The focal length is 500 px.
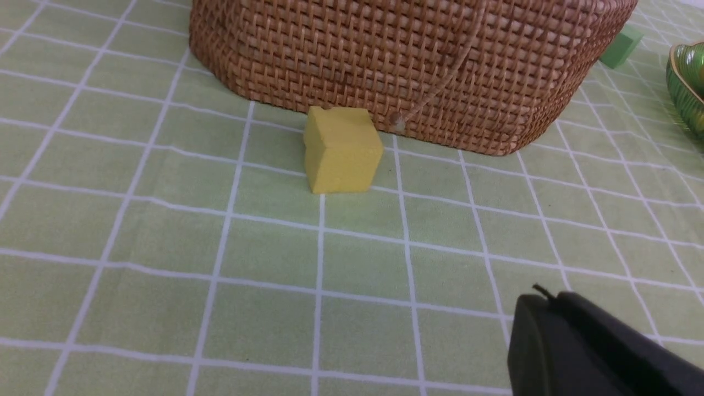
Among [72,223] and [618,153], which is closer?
[72,223]

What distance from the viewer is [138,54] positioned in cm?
32.3

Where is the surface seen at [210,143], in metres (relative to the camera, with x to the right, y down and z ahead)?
(-0.083, -0.034, 0.284)

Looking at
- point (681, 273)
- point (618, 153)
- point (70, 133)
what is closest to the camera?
point (70, 133)

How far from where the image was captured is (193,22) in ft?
1.073

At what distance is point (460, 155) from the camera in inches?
13.85

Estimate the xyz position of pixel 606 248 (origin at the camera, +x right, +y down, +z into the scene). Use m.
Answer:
(0.164, 0.029, 0.328)

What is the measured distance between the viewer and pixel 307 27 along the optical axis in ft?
0.919

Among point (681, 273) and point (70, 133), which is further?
point (681, 273)

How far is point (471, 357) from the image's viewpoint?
0.773 feet

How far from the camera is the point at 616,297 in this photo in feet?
0.974

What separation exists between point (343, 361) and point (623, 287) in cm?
19.2

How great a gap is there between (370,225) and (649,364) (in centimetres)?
19.6

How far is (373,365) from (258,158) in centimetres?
13.6

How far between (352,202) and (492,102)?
0.360 ft

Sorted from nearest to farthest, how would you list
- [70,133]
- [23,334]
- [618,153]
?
[23,334]
[70,133]
[618,153]

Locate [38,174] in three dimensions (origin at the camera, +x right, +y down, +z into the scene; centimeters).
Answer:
(-15.0, -1.4, 23.5)

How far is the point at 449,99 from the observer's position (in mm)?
311

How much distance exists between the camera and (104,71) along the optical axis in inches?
11.90

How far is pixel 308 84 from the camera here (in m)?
0.305

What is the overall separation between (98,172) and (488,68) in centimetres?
21.9

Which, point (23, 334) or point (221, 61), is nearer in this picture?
point (23, 334)

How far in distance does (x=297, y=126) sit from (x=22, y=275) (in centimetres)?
17.1
